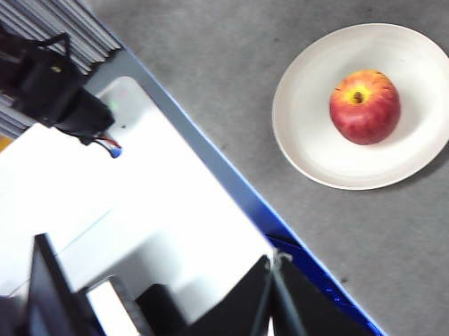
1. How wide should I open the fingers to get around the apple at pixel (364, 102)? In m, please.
0.067 m
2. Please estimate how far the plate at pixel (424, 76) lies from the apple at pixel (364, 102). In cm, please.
9.8 cm
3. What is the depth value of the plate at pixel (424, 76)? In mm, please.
442 mm
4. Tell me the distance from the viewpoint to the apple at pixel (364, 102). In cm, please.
39.2 cm
